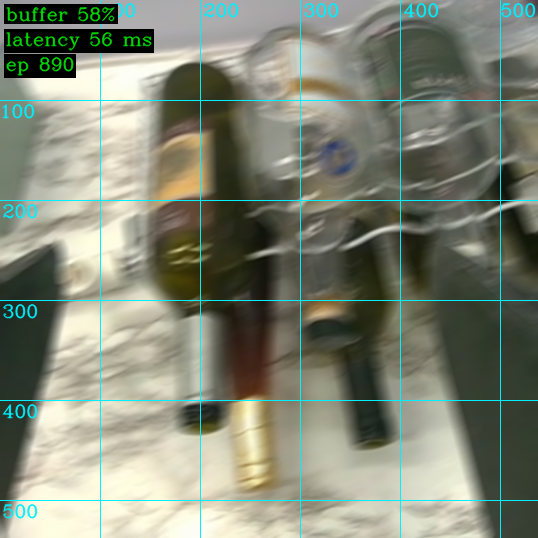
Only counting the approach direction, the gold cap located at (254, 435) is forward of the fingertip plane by 72 millimetres.
